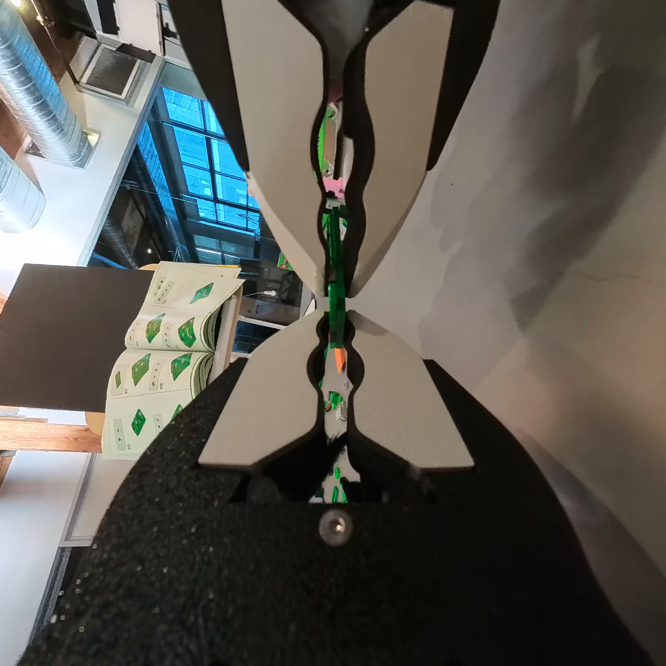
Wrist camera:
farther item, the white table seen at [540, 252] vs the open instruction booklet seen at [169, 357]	open instruction booklet
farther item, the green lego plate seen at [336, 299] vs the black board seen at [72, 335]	black board
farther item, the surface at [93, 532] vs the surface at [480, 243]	surface at [93, 532]
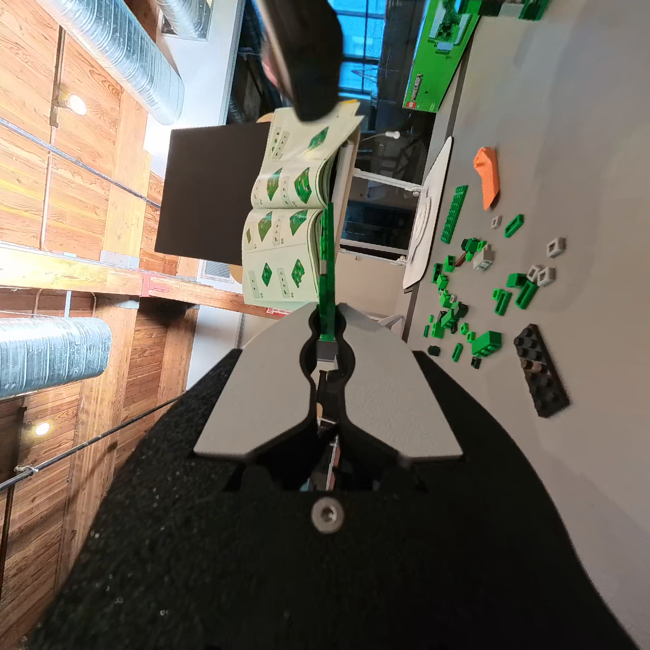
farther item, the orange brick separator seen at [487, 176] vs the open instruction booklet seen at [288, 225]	open instruction booklet
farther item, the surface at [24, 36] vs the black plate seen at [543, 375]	surface at [24, 36]
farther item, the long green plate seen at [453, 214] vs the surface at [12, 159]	surface at [12, 159]
